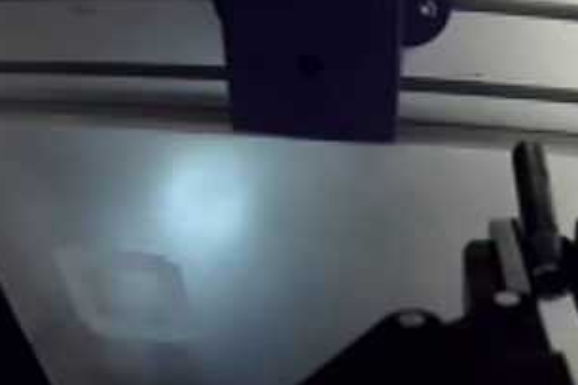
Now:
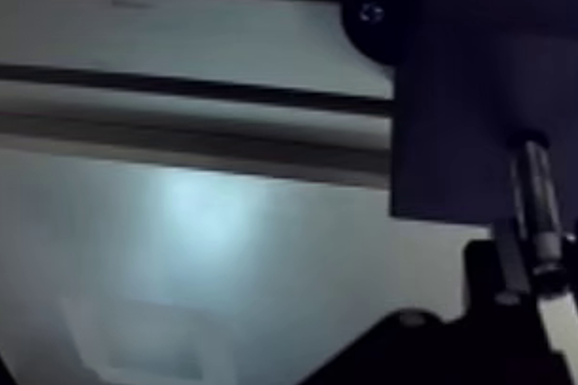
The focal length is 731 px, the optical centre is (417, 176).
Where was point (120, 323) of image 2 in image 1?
[102, 273]
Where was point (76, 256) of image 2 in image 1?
[65, 212]
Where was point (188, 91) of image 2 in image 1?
[132, 73]
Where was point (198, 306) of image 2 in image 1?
[157, 252]
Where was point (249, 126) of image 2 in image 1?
[176, 97]
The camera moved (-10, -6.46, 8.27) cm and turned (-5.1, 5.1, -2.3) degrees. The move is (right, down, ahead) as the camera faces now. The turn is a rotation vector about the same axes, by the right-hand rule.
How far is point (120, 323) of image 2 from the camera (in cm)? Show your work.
Same point in image 1: (102, 273)
Lens distortion: too large to triangulate
Depth ≈ 37.7 cm
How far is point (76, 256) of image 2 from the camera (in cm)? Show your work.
Same point in image 1: (65, 212)
Lens distortion: too large to triangulate
Depth ≈ 33.6 cm
